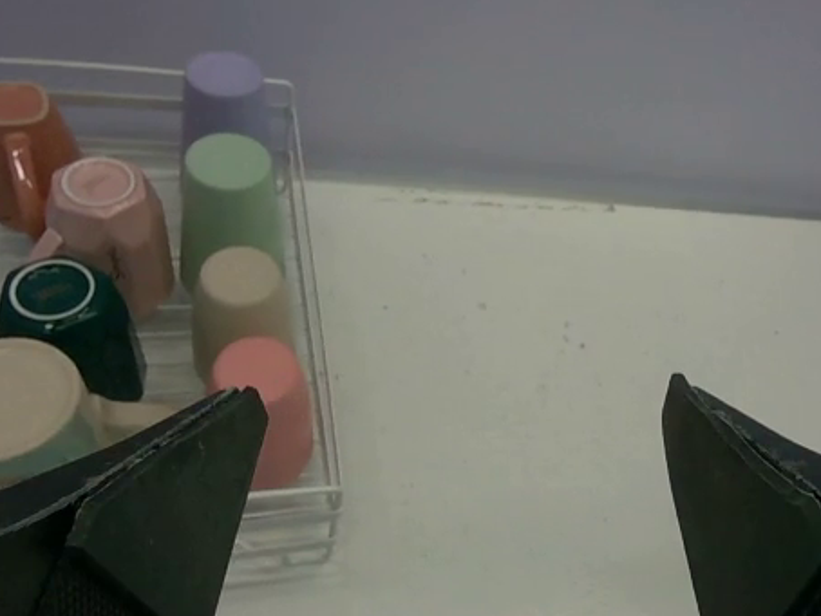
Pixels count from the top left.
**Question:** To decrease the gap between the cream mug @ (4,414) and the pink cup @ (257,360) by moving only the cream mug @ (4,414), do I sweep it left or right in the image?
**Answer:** right

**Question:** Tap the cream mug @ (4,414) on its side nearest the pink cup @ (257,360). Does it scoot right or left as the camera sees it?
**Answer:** left

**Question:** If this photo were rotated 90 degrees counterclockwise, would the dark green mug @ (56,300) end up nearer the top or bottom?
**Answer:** bottom

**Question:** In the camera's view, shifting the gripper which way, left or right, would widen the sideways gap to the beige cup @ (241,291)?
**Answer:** right

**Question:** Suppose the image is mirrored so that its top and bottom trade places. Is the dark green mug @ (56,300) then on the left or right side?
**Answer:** left

